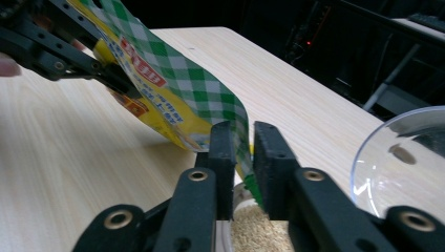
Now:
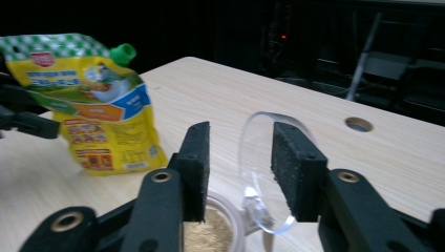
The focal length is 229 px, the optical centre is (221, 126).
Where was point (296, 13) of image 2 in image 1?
[329, 23]
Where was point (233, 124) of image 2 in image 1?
[273, 113]
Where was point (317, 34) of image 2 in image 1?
[344, 51]
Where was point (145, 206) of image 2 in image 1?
on the gripper
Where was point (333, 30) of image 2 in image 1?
[358, 53]
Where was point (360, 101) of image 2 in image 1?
hidden
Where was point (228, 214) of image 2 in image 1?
hidden
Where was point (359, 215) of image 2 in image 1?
on the gripper
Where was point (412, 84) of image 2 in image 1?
hidden
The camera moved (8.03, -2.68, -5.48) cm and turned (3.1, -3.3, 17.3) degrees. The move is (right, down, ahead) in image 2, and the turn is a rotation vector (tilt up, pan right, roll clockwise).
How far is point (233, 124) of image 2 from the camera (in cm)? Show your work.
In image 1: (273, 113)
Lens distortion: small
Corrected for the turn = (273, 113) rotated by (-3.1, 3.3, -17.3) degrees = (282, 108)
Shift in x = 282 - 233 = 49 px
Pixels from centre = 282 - 221 = 61 px
Depth = (focal length * move right - pixels from centre * move ahead) / shift = (229 * 8.03 - 61 * (-5.48)) / 49 = (1838.87 - (-334.28)) / 49 = 2173.15 / 49 = 44.4 cm
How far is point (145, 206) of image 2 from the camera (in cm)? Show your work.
In image 1: it moves with the camera, so can't triangulate
Depth by eye ≈ 5.7 cm
